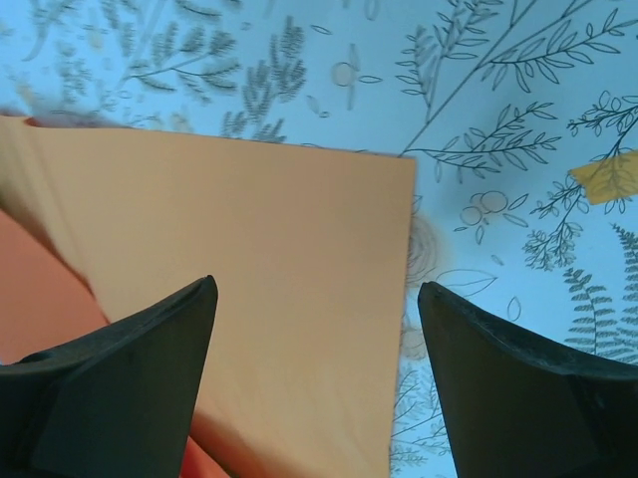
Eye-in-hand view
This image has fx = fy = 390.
(1) Which is closest to the camera between the point at (328, 26) and the point at (340, 226)?
Solution: The point at (328, 26).
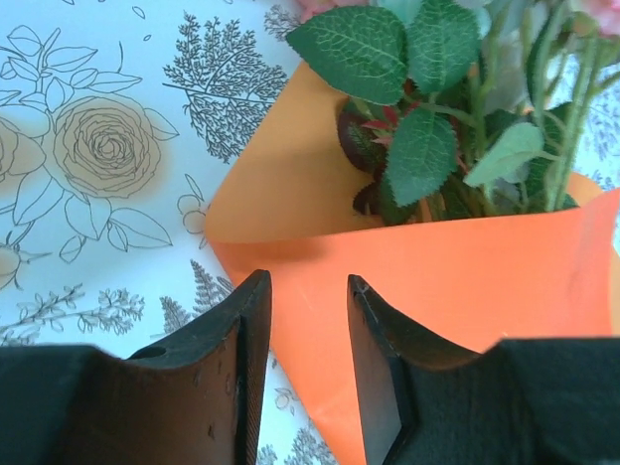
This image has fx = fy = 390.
(2) Which is closest to the camera between the point at (203, 432) and the point at (547, 187)?
Solution: The point at (203, 432).
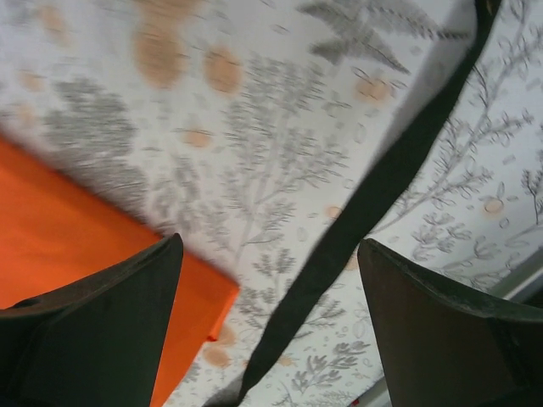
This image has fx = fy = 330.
(3) Which is closest to the camera between the point at (462, 392) and the point at (419, 87)?
Solution: The point at (462, 392).
